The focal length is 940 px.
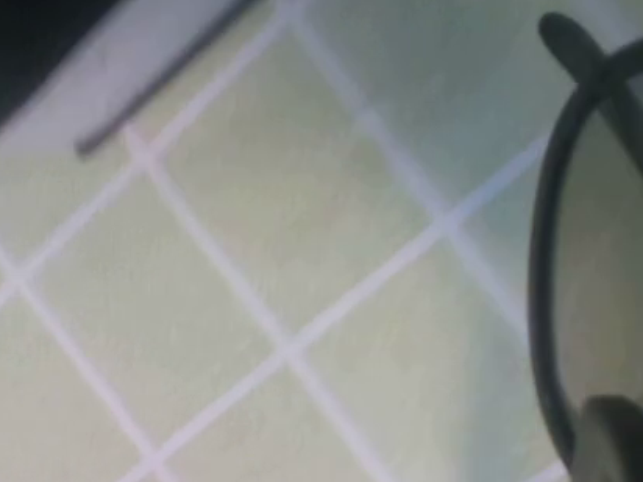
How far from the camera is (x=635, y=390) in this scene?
0.549 ft

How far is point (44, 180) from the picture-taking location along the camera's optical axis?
0.674ft

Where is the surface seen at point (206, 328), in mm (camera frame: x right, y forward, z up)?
(-24, 199, -19)

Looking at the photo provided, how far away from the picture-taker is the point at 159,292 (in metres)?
0.201

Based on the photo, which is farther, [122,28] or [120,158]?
[120,158]

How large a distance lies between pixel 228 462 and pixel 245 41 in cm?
8.8

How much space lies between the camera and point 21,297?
8.31 inches

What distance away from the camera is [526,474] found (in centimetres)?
18.4

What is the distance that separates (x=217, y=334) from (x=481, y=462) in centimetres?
6.0

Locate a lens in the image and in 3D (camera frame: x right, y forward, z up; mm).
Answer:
(623, 267), at (53, 168, -5)

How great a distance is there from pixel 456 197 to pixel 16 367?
0.352 feet

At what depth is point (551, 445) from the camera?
182 mm

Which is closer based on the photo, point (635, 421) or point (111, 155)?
point (635, 421)

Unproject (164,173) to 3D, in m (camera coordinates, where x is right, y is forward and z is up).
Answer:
(-0.033, 0.197, 0.014)

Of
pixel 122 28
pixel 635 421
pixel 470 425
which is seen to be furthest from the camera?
pixel 470 425

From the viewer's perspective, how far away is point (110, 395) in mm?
208

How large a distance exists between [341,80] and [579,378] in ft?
0.236

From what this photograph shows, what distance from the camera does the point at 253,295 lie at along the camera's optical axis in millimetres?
195
